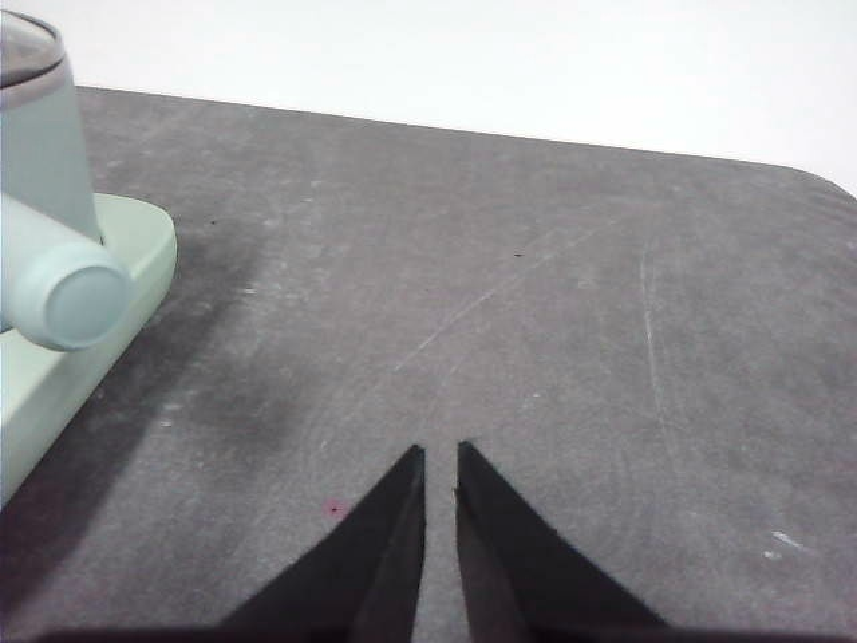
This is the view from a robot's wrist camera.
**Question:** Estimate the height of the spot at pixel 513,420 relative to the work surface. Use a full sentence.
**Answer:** Measured up from the work surface, the spot at pixel 513,420 is at 0.000 m.

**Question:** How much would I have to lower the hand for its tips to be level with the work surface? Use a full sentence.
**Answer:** The fingertips are 0.115 m off the work surface.

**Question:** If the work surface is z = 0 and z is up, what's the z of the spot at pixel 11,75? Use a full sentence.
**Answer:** The spot at pixel 11,75 is 0.144 m above the work surface.

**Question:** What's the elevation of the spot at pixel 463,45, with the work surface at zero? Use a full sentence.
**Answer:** The spot at pixel 463,45 is 0.088 m above the work surface.

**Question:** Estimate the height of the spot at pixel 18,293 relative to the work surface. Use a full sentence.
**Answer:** Measured up from the work surface, the spot at pixel 18,293 is at 0.115 m.

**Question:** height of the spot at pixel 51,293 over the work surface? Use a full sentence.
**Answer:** Relative to the work surface, the height of the spot at pixel 51,293 is 0.115 m.

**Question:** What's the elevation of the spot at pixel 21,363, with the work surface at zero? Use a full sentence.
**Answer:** Measured up from the work surface, the spot at pixel 21,363 is at 0.055 m.

